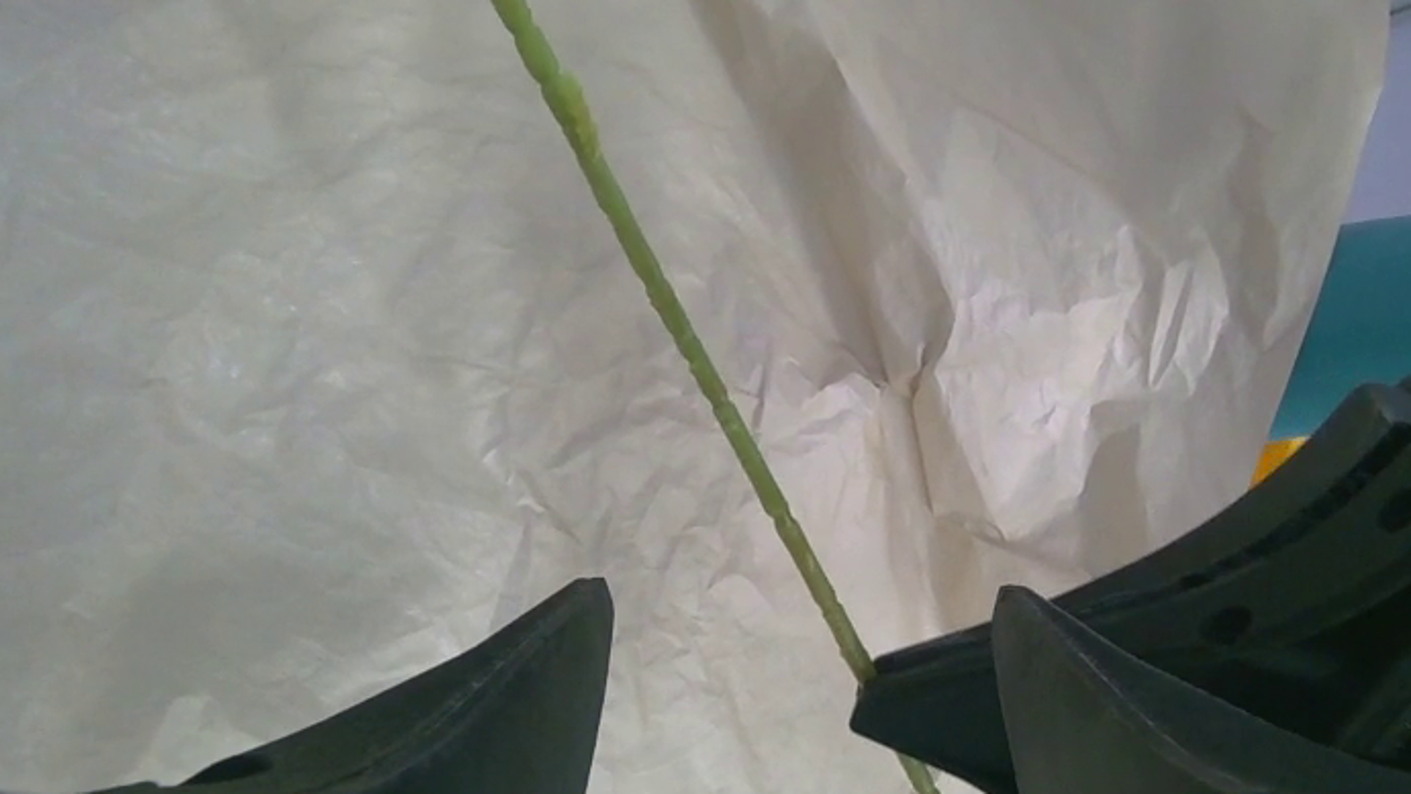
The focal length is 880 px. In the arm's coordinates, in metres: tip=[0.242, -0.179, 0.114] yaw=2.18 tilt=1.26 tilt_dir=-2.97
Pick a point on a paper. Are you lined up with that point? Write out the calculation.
Paper: pixel (329, 419)
Where the gripper would land, going straight down: (463, 610)
Offset right in the image ≈ -0.035 m
Offset up in the image ≈ 0.040 m
Image right, in the arm's axes = (cos(yaw), sin(yaw)) = (cos(2.18), sin(2.18)) = (-0.572, 0.820)
Image up, in the arm's axes = (-sin(yaw), cos(yaw)) = (-0.820, -0.572)
Move = offset right × image right + offset up × image up = -0.035 × (-0.572, 0.820) + 0.040 × (-0.820, -0.572) = (-0.013, -0.052) m
New position = tip + move = (0.242, -0.179) + (-0.013, -0.052) = (0.229, -0.231) m
Distance to move = √((-0.013)² + (-0.052)²) = 0.054 m
Lined up (within 0.02 m)? 0.054 ≥ 0.02, so no
